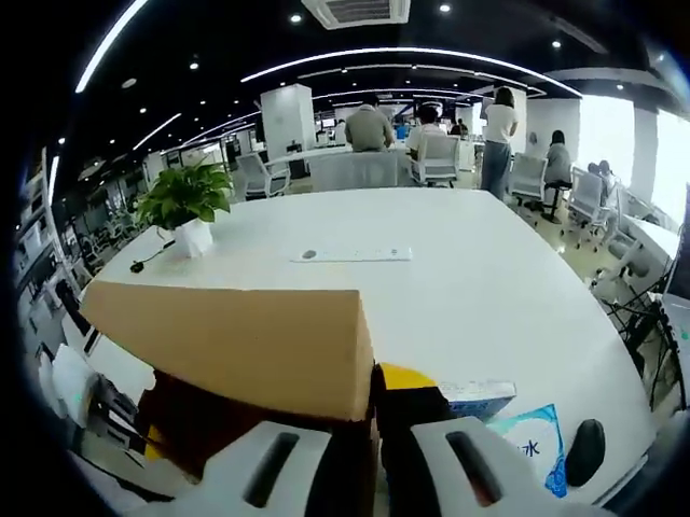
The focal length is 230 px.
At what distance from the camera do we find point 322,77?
4081 mm

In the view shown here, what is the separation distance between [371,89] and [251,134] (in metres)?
3.568

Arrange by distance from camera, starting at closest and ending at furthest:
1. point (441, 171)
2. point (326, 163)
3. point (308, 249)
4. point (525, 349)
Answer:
1. point (525, 349)
2. point (308, 249)
3. point (326, 163)
4. point (441, 171)

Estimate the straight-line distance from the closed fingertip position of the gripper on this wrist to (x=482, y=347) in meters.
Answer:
0.254

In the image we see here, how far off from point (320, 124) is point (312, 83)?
1281mm

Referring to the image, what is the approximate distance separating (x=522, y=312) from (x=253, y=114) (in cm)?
689.2

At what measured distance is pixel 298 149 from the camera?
4.497 metres

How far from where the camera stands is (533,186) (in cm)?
206.1

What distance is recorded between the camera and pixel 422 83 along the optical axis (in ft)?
15.273

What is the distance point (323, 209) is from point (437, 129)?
6.647 ft

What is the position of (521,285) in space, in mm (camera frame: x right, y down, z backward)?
(339, 48, -394)

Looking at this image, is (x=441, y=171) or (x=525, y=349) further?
(x=441, y=171)

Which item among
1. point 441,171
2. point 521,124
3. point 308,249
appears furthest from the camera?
point 521,124

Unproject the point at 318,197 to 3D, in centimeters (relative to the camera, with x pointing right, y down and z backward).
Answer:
(-19.3, -29.9, -99.4)

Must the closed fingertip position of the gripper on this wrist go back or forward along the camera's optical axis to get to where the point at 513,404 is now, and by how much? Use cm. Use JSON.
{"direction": "forward", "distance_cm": 7.9}

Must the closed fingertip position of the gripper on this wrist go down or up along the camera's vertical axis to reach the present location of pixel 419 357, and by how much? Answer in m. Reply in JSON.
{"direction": "down", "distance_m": 0.081}

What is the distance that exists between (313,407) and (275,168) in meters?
3.719

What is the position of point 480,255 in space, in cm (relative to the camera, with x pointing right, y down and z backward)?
(29.0, -1.8, -50.1)

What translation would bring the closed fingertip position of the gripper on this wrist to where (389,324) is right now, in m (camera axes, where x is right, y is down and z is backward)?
(0.036, 0.045, -0.233)

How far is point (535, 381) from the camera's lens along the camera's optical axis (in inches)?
8.75

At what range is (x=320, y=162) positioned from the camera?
1217mm

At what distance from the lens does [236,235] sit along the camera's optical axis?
0.741 m

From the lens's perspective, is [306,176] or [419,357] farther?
[306,176]

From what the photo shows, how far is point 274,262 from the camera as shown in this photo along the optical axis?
558mm

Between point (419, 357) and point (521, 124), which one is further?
point (521, 124)

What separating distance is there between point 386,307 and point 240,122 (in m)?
7.027

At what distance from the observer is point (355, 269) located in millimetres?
500
